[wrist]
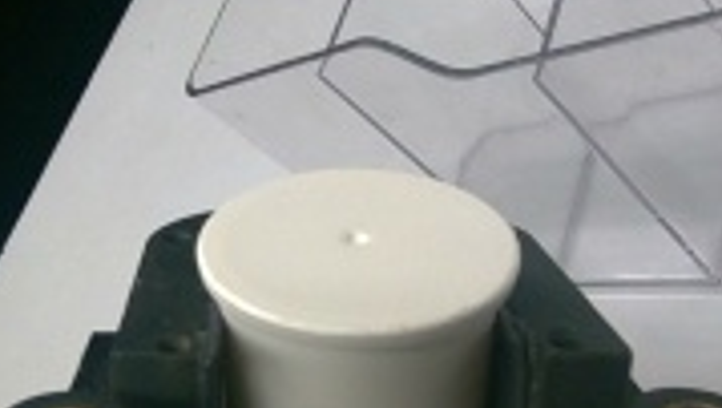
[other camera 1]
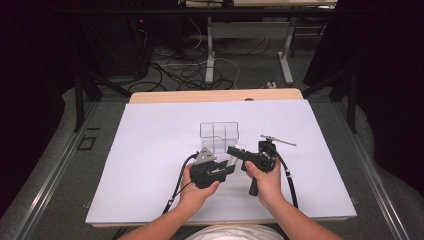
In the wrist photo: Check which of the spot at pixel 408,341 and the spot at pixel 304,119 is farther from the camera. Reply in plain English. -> As for the spot at pixel 408,341 and the spot at pixel 304,119, the farther away is the spot at pixel 304,119.
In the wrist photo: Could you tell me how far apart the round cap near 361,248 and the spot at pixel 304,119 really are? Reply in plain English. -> A straight line from the round cap near 361,248 to the spot at pixel 304,119 would be 4.4 inches long.
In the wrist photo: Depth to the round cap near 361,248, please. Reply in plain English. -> From the lens, the round cap near 361,248 is about 3.4 inches away.
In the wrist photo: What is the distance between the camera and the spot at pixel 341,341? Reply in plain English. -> Seen from the camera, the spot at pixel 341,341 lies at a depth of 3.0 inches.
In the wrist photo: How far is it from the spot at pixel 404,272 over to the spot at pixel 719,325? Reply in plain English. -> The direct distance between the spot at pixel 404,272 and the spot at pixel 719,325 works out to 5.6 inches.
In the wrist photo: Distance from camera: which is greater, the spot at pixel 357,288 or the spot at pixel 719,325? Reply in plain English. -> When the spot at pixel 357,288 and the spot at pixel 719,325 are compared by camera distance, the farther is the spot at pixel 719,325.
